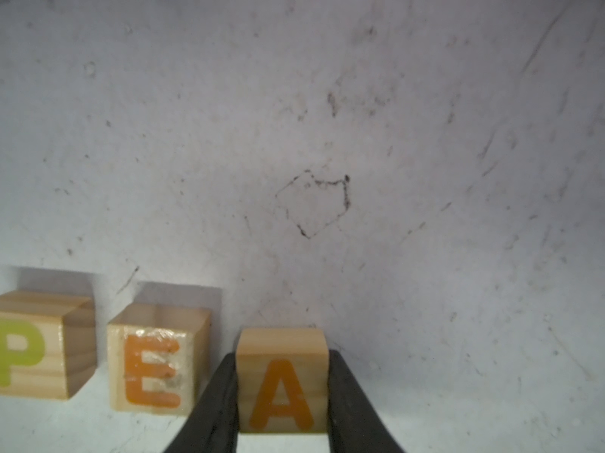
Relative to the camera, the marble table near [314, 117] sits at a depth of 8.4 centimetres.
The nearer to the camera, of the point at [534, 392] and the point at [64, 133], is the point at [64, 133].
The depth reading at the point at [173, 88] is 7.9 centimetres.
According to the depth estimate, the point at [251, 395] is 8.4 centimetres from the camera.
